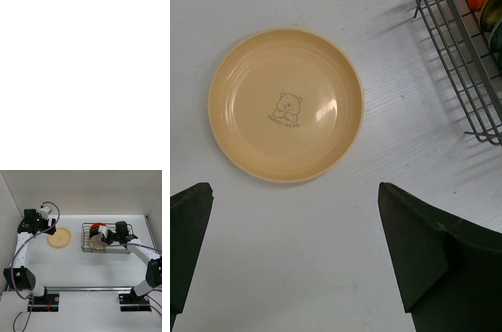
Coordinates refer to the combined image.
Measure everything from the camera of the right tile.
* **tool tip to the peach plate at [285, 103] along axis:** 8.7 inches
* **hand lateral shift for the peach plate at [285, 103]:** left by 0.7 inches
